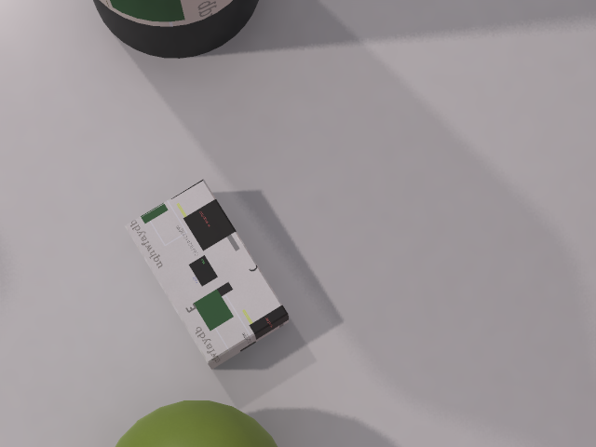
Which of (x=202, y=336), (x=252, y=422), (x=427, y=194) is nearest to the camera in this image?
(x=252, y=422)

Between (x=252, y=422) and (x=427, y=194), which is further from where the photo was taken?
(x=427, y=194)

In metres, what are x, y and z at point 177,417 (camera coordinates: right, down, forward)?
(-0.050, 0.080, 0.465)

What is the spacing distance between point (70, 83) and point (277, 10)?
11.1 centimetres

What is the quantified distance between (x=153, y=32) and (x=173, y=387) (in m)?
0.169

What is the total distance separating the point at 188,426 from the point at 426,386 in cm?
12.7

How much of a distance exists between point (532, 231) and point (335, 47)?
0.441 ft

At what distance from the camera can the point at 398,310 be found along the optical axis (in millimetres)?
538

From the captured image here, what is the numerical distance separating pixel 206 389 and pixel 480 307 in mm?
136

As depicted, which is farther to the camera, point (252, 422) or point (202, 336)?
point (202, 336)

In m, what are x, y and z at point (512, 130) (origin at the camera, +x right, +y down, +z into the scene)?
(0.107, -0.046, 0.559)

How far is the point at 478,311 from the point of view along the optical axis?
1.764 feet

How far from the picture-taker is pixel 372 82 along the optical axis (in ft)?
1.853

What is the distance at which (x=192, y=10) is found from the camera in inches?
20.36

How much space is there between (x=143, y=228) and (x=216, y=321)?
0.182ft

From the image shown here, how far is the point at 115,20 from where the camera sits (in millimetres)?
543

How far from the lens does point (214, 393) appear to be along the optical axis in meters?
0.529

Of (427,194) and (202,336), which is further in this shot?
(427,194)

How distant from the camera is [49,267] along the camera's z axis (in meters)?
0.543

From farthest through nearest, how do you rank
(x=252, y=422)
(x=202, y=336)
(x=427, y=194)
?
1. (x=427, y=194)
2. (x=202, y=336)
3. (x=252, y=422)

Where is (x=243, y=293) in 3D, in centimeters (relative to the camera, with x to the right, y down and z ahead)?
(-2.5, 3.2, 51.4)

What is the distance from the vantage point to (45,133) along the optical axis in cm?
55.9

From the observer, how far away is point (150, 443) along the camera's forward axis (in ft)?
1.497
